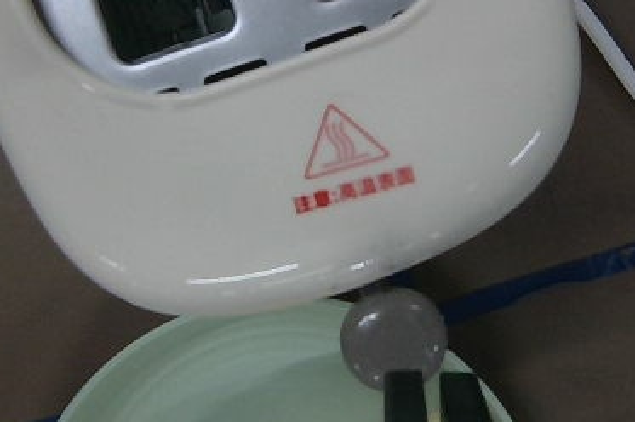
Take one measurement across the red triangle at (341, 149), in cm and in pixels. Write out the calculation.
Real size ~ 1.3 cm
Edges: (319, 176), (360, 127)
Size in the image = sqrt((360 - 319)**2 + (176 - 127)**2) = 64 px
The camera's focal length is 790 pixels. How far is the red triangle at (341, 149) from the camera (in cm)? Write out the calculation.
Distance = focal length * real size / size in the image = 790 * 1.3 / 64 = 16.0 cm
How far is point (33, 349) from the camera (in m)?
0.314
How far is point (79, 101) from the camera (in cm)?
15.9
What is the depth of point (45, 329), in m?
0.314
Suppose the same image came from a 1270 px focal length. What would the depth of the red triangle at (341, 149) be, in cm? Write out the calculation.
Distance = focal length * real size / size in the image = 1270 * 1.3 / 64 = 25.8 cm
